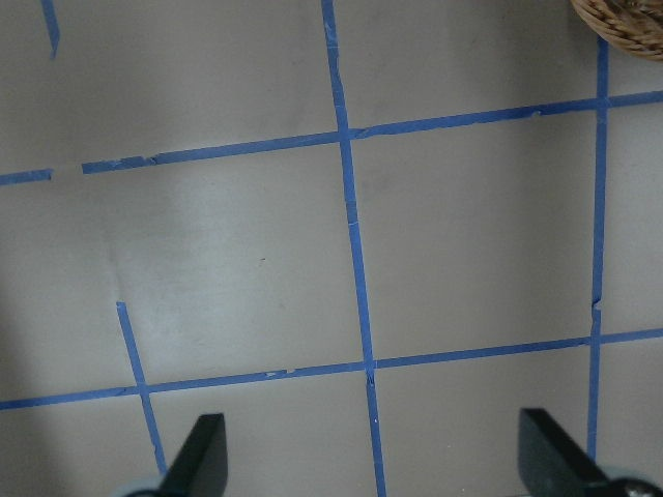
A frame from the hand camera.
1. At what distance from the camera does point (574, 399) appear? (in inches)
20.5 in or so.
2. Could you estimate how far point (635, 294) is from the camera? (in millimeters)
Somewhere near 486 mm.
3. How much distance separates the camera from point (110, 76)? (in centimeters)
Maybe 43.1 cm.
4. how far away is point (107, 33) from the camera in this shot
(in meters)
0.421 m, roughly.
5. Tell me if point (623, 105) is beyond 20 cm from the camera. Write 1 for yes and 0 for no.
1
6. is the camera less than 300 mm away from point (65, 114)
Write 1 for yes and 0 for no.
0
